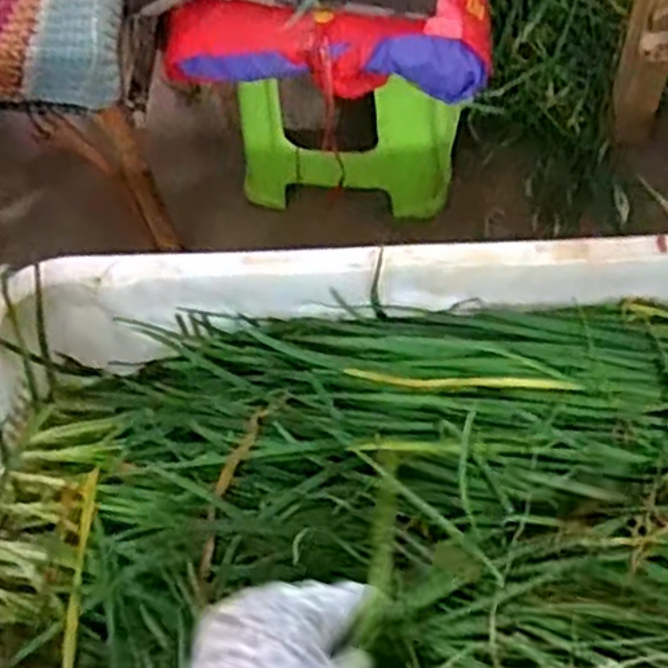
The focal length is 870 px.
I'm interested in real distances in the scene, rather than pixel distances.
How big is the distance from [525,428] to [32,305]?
39.2 cm

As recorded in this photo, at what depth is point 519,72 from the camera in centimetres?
122.8

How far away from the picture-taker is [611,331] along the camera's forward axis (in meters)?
0.66

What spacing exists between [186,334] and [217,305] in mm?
54

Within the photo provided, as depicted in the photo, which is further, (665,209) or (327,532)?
(665,209)

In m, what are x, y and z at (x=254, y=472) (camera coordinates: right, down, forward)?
(-0.058, 0.101, 0.646)

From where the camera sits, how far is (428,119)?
1.08 meters

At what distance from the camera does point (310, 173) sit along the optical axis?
113.7 cm

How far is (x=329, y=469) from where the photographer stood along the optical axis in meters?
0.64

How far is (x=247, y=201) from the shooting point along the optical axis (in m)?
1.22

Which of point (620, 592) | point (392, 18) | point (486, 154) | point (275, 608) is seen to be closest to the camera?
point (275, 608)

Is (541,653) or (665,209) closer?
(541,653)

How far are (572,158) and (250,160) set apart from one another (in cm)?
44.6

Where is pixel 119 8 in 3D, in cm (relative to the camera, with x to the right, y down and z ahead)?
(-23.4, -35.5, 93.2)

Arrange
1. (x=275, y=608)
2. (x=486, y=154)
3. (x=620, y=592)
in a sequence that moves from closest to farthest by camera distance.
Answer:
1. (x=275, y=608)
2. (x=620, y=592)
3. (x=486, y=154)

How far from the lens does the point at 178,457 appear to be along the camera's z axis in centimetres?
66.2

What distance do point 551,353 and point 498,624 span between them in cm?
20.9

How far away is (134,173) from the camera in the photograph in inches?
39.40

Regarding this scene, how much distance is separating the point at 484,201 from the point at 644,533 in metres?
0.68

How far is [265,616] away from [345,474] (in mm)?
165

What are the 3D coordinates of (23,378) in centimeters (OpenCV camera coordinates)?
(-24.9, 3.5, 70.3)

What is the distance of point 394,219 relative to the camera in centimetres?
116.7

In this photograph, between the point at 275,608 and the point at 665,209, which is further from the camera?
the point at 665,209
